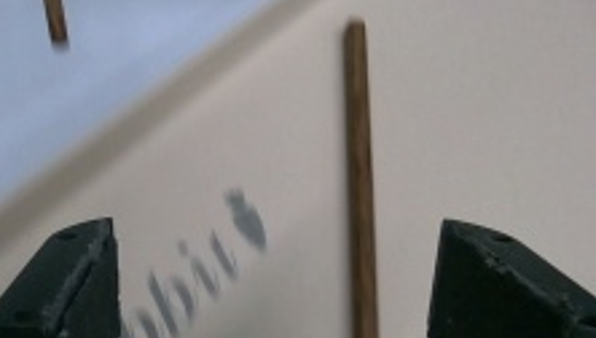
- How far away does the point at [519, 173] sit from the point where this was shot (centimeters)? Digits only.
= 21.4
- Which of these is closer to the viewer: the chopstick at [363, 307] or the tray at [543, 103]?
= chopstick
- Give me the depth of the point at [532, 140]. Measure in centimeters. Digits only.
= 22.4
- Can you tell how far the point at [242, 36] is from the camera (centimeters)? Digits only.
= 20.8
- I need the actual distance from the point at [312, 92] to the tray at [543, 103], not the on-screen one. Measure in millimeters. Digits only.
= 91
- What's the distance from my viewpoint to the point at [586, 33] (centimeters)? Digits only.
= 26.5
